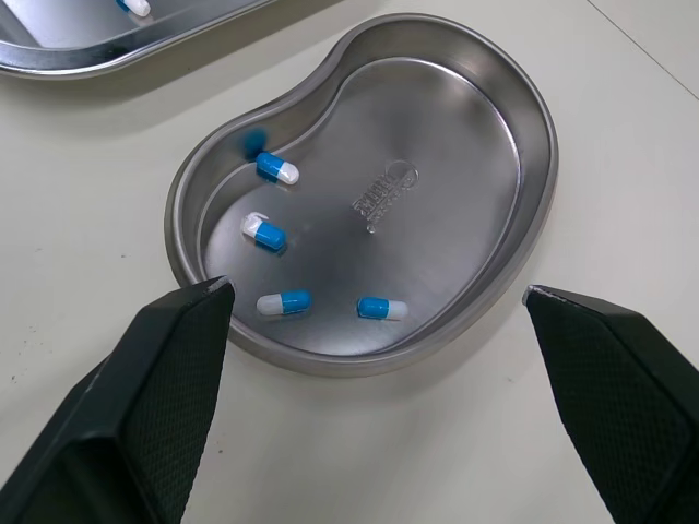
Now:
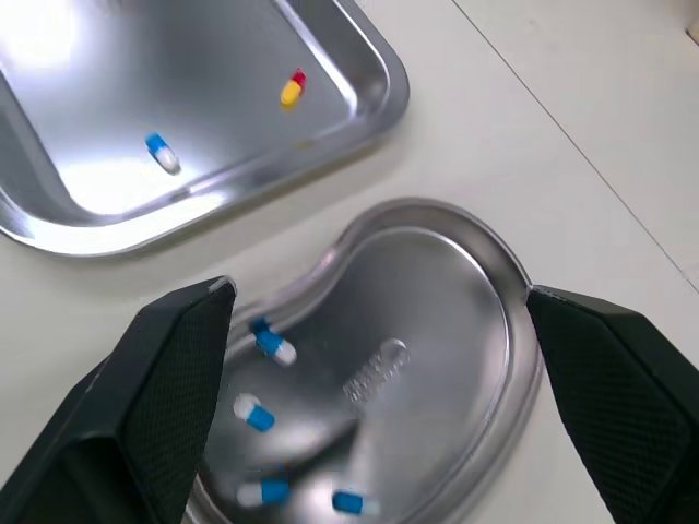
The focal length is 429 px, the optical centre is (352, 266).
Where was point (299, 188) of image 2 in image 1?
[281, 31]
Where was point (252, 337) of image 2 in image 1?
[251, 164]
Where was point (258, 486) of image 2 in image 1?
[277, 294]
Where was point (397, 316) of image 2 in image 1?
[399, 139]
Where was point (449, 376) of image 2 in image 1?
[461, 191]
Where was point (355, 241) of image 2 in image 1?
[345, 60]
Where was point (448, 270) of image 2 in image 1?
[445, 95]
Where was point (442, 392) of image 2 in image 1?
[457, 206]
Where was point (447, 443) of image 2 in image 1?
[468, 252]
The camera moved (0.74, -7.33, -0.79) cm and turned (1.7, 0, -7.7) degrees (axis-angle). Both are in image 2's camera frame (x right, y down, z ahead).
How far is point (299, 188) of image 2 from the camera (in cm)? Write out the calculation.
Same point in image 1: (281, 31)
Lens distortion: small
Without the rotation = (281, 31) rotated by (-1.7, 0, 7.7) degrees = (313, 40)
Shift in y = 40 - 188 = -148 px
Pixels from centre = 40 - 266 = -226 px
Depth = (focal length * move down - pixels from centre * move ahead) / shift = (429 * (-7.33) - (-226) * (-0.79)) / (-148) = (-3144.57 - 178.54) / (-148) = -3323.11 / (-148) = 22.5 cm
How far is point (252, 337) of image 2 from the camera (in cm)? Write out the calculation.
Same point in image 1: (251, 164)
Lens distortion: small
Without the rotation = (251, 164) rotated by (-1.7, 0, 7.7) degrees = (265, 165)
Shift in y = 165 - 337 = -172 px
Pixels from centre = 165 - 266 = -101 px
Depth = (focal length * move down - pixels from centre * move ahead) / shift = (429 * (-7.33) - (-101) * (-0.79)) / (-172) = (-3144.57 - 79.79) / (-172) = -3224.36 / (-172) = 18.7 cm
